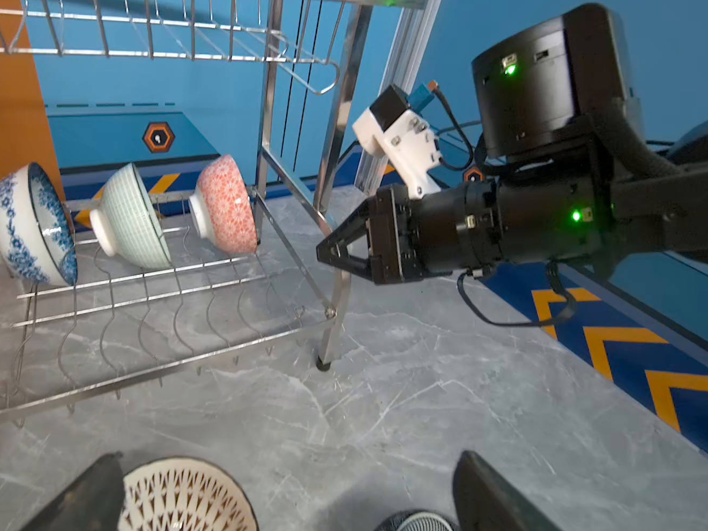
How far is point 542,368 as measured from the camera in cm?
51.8

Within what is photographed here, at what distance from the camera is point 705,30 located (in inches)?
18.79

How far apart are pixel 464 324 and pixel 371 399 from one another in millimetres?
204

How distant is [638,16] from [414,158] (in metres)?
0.418

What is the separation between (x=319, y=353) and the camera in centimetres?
40.2

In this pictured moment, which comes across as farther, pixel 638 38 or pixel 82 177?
pixel 638 38

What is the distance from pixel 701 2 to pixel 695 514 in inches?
19.91

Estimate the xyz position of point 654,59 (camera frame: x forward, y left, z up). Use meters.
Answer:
(0.511, -0.355, 0.234)

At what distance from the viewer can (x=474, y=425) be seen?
1.363ft

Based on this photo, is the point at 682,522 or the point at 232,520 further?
the point at 682,522

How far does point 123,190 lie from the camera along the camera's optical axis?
326mm

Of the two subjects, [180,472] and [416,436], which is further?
[416,436]

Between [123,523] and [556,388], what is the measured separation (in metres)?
0.489

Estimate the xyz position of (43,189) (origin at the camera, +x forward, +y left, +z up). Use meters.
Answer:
(0.309, 0.308, 0.071)

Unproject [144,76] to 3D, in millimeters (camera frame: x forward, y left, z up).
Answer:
(439, 279, 237)

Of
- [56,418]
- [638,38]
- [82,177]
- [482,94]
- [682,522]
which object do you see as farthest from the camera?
[638,38]

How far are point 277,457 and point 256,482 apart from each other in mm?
27

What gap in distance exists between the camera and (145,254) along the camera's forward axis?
339 mm

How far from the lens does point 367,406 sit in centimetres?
39.1

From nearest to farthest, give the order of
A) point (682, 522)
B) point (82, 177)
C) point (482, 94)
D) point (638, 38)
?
point (482, 94), point (682, 522), point (82, 177), point (638, 38)

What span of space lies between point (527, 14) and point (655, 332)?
0.457 meters

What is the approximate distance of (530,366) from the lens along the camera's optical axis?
1.694ft

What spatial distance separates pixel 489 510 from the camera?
0.292 feet
